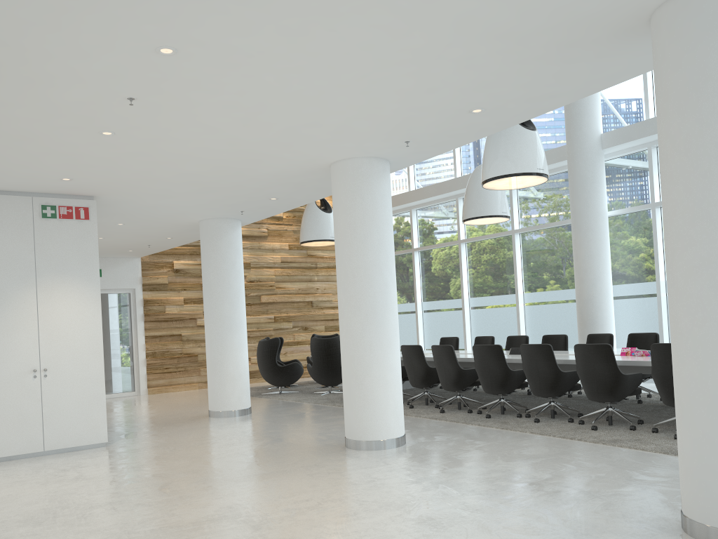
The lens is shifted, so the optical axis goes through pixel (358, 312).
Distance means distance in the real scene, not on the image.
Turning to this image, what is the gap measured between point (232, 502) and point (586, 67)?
166 inches

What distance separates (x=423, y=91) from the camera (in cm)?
480

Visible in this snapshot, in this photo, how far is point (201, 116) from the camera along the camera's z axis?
16.7 feet

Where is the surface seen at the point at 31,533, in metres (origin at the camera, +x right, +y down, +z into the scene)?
(-2.30, 1.55, 4.36)

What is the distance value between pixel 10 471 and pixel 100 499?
1966mm

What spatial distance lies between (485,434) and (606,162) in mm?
7332

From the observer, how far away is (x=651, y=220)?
37.2ft

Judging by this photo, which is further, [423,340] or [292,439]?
[423,340]

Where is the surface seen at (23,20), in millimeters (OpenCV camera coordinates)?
(-1840, -1599, 3409)

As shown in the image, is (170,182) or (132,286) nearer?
(170,182)

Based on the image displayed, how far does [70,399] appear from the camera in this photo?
24.4 feet

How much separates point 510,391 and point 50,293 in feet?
19.1

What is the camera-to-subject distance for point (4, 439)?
23.2 ft

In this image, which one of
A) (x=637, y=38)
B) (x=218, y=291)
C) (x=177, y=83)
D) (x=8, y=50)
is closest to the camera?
(x=8, y=50)

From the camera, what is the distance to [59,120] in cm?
499

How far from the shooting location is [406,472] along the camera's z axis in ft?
18.1

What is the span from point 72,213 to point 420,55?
5.20 meters

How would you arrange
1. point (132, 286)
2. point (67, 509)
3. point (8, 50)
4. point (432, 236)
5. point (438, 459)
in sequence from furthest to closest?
point (432, 236) > point (132, 286) > point (438, 459) > point (67, 509) > point (8, 50)

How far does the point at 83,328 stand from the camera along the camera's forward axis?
757cm

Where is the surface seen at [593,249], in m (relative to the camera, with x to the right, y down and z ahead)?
(4.29, -1.15, 11.37)

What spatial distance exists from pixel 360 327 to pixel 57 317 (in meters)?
3.71

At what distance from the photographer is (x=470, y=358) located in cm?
920

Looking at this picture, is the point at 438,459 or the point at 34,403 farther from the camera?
the point at 34,403
